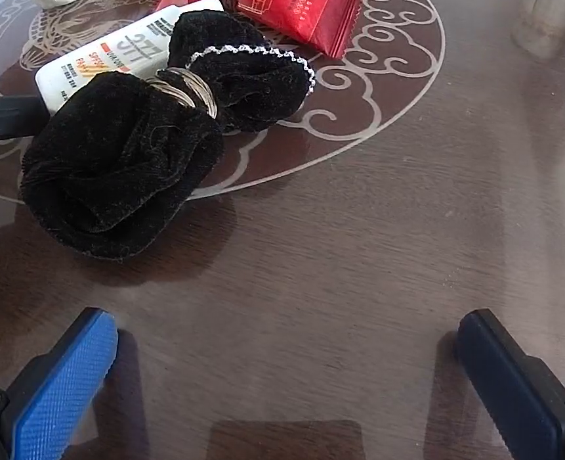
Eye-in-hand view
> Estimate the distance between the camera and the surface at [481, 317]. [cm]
approx. 10.1 cm
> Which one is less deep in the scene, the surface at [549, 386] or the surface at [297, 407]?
the surface at [549, 386]
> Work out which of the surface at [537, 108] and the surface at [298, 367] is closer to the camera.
the surface at [298, 367]
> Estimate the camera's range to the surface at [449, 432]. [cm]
approx. 9.9 cm
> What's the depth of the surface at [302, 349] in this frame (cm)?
approx. 11.4 cm
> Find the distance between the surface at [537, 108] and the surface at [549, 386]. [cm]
approx. 15.9 cm
